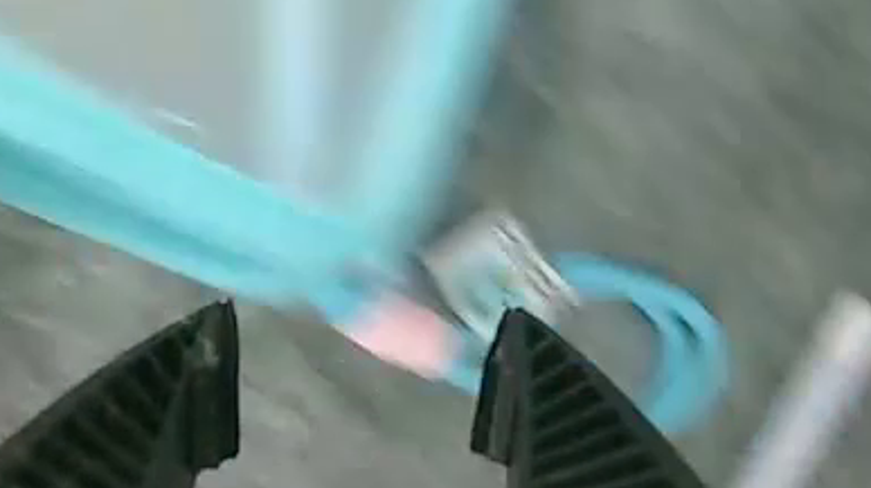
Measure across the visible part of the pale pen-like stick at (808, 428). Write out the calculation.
Real size ~ 2.1 cm
Endpoints: (770, 408), (834, 442)
Size in pixels = sqrt((834 - 770)**2 + (442 - 408)**2) = 72 px
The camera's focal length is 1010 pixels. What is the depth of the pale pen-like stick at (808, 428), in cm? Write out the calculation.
Depth = focal length * real size / size in pixels = 1010 * 2.1 / 72 = 29.5 cm
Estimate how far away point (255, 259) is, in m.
0.185
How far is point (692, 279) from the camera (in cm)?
27.6
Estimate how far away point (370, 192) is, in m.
0.197
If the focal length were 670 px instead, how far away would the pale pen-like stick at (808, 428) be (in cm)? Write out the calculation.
Depth = focal length * real size / size in pixels = 670 * 2.1 / 72 = 19.5 cm
